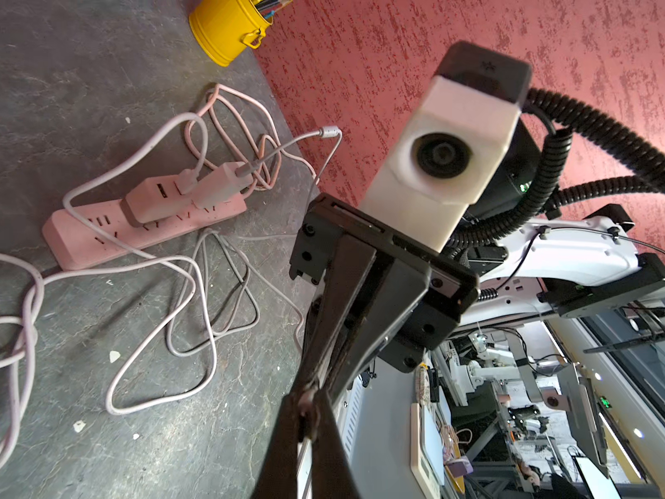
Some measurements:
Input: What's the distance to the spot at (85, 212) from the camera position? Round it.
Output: 21 centimetres
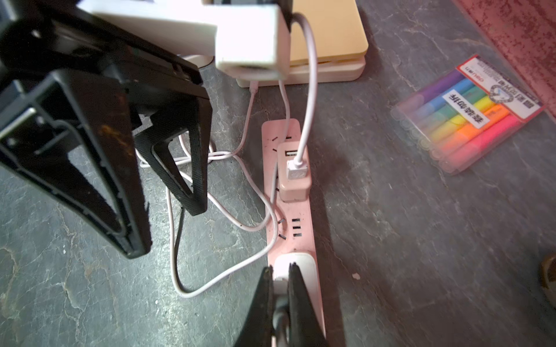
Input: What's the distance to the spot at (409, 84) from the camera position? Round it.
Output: 26 centimetres
